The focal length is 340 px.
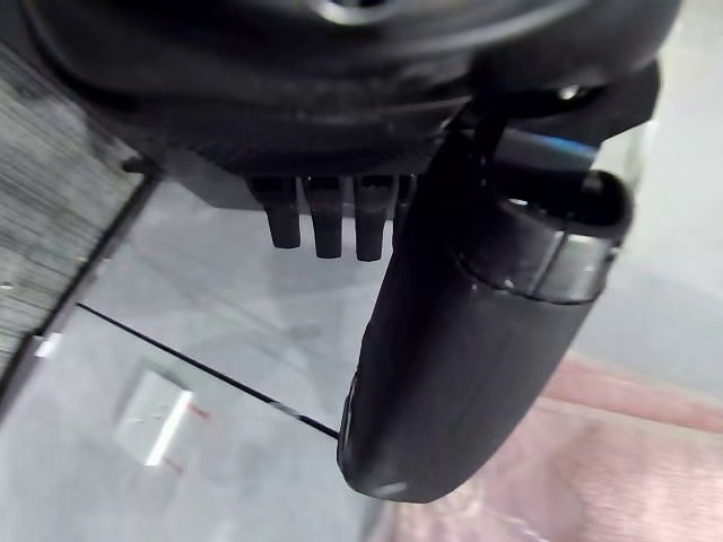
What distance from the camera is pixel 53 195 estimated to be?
0.600m

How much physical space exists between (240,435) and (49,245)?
0.571 meters

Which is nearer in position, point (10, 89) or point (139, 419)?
point (139, 419)

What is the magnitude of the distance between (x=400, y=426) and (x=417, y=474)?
16 millimetres

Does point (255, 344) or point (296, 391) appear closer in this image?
point (296, 391)

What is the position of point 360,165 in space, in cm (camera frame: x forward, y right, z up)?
(7.2, -0.3, 2.5)

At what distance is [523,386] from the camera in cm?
6.2

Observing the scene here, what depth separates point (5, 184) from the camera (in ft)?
1.781

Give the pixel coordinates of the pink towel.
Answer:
[610,452]

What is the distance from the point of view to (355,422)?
0.277ft

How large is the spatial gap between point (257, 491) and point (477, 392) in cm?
30.6

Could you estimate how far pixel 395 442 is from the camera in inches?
2.96

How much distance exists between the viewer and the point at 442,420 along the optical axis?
68mm

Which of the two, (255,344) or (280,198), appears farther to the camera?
(255,344)

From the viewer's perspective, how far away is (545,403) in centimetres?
22.6

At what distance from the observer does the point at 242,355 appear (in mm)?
379

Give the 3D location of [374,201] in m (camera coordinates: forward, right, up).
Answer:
(0.119, -0.001, 0.029)

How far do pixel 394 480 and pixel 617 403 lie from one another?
0.194 m
